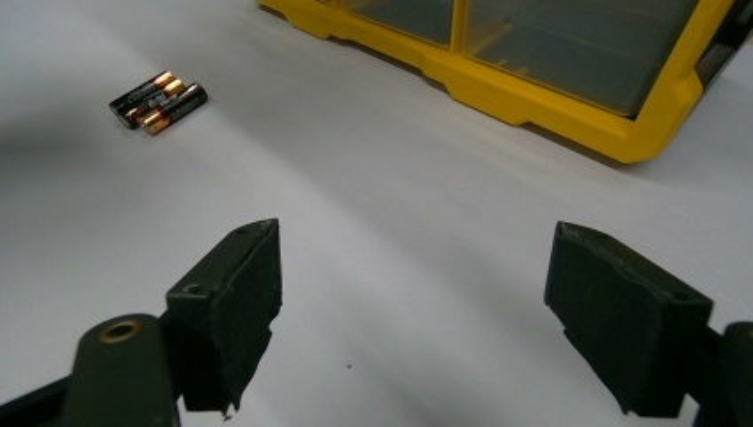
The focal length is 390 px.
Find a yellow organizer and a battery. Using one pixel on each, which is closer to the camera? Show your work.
Yellow organizer: pixel (594, 68), depth ≈ 20.5 cm
Battery: pixel (167, 112), depth ≈ 26.7 cm
Compare the depths: 20.5 < 26.7
Closer to the camera: yellow organizer
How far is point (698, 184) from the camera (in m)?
0.202
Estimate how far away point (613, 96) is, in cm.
20.5
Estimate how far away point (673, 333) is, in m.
0.067
